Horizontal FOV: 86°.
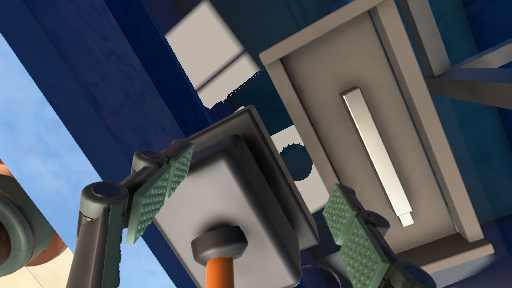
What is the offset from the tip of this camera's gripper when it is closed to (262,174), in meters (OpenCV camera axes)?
(0.003, -0.002, 0.065)

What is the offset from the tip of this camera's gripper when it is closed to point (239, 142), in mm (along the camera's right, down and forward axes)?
(-15, -29, 45)

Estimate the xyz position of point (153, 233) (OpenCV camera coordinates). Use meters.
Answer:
(-0.135, 0.118, 0.363)

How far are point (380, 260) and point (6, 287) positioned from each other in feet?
7.345

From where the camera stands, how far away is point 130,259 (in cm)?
35.2

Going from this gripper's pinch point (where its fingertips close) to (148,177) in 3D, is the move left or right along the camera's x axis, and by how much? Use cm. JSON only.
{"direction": "left", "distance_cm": 5.0}

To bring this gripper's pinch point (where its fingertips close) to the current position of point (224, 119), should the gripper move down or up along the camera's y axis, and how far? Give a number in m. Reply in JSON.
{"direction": "up", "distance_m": 0.050}

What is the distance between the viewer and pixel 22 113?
0.311 meters

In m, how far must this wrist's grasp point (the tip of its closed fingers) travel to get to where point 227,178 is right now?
0.027

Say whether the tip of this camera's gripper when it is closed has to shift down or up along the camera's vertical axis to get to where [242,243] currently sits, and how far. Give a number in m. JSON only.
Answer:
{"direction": "down", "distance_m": 0.040}

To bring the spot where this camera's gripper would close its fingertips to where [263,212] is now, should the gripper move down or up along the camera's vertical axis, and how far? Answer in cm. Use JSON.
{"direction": "down", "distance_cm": 2.0}

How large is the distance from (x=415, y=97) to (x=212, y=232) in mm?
210

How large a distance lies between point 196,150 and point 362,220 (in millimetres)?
152

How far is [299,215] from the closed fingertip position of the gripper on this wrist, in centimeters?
9.7

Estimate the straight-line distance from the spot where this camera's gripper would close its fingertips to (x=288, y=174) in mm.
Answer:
98

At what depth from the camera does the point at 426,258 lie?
11.36 inches

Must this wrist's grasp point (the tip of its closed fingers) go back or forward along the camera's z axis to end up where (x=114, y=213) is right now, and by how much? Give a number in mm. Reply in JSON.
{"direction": "back", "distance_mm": 75}

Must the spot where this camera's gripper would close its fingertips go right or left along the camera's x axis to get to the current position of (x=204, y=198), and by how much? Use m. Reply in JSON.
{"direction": "left", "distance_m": 0.038}

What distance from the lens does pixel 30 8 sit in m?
0.356

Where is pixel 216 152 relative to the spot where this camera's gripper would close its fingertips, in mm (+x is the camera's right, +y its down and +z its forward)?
(-29, -22, 17)
